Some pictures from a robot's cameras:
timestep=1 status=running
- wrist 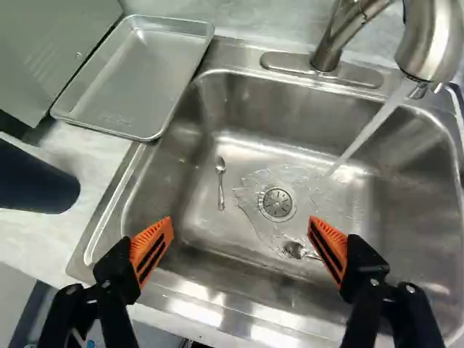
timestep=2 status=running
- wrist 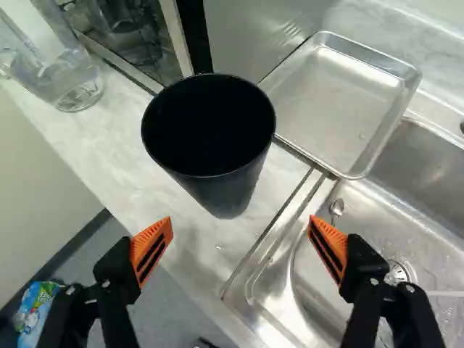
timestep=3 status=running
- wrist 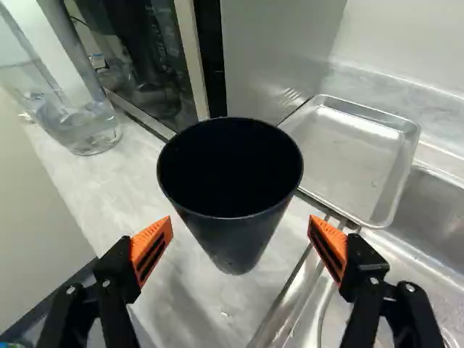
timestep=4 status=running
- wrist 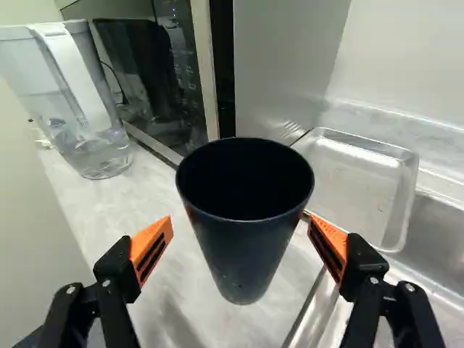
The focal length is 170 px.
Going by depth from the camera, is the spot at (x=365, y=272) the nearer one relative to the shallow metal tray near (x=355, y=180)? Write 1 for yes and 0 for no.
1
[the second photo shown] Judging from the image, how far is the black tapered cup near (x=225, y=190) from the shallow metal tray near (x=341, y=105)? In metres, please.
0.310 m
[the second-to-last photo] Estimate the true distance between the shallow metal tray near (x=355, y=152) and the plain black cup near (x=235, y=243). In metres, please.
I get 0.327 m.
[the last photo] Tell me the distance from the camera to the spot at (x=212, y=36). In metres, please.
It's 0.146 m away.
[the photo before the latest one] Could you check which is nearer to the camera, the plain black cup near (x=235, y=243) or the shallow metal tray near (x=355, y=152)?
The plain black cup is in front.
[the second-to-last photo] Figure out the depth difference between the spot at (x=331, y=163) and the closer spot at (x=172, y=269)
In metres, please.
The spot at (x=331, y=163) sits 0.094 m further back.
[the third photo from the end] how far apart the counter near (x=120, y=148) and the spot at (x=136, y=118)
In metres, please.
They're about 0.064 m apart.
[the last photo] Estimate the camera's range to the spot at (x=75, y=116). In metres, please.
Roughly 0.259 m from the viewpoint.
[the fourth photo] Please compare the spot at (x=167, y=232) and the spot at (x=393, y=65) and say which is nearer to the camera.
The closer one is the spot at (x=167, y=232).
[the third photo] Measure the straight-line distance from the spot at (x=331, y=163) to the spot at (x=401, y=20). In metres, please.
It comes to 0.312 m.
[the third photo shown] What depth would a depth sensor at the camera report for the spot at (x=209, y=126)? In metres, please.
Depth: 0.127 m.
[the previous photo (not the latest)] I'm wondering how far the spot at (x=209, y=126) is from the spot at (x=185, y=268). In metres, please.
roughly 0.174 m
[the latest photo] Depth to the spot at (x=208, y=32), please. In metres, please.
It's about 0.144 m away.
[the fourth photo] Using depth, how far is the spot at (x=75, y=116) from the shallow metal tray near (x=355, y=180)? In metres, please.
~0.492 m
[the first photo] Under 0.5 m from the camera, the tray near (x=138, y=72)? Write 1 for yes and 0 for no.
1
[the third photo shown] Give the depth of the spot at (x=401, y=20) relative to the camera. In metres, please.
I'd say 0.303 m.
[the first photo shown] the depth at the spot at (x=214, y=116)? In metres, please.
0.438 m from the camera.
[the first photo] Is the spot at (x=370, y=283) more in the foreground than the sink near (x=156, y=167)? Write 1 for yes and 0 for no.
1
